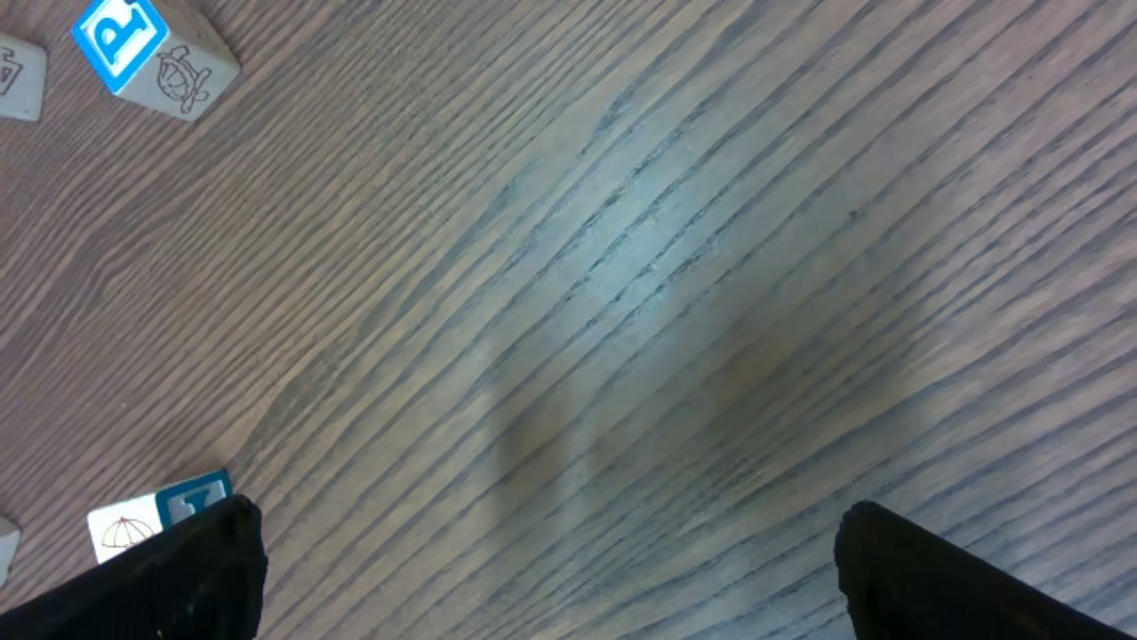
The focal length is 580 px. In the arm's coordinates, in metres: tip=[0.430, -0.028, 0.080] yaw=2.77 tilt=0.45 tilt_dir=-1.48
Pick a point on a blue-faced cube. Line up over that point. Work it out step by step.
Blue-faced cube: at (146, 54)
Spot straight below the gripper: (624, 421)
Offset right in the picture ≈ -0.155 m
Offset up in the picture ≈ 0.118 m
Picture right, in the arm's axes = (cos(yaw), sin(yaw)) = (cos(2.77), sin(2.77)) = (-0.932, 0.363)
Picture up, in the arm's axes = (-sin(yaw), cos(yaw)) = (-0.363, -0.932)
Move = offset right × picture right + offset up × picture up = -0.155 × (-0.932, 0.363) + 0.118 × (-0.363, -0.932) = (0.102, -0.166) m
Target = tip + move = (0.430, -0.028) + (0.102, -0.166) = (0.532, -0.194) m
Length of the move = √(0.102² + (-0.166)²) = 0.195 m
Lined up before moving (within 0.02 m)? 0.195 ≥ 0.02, so no
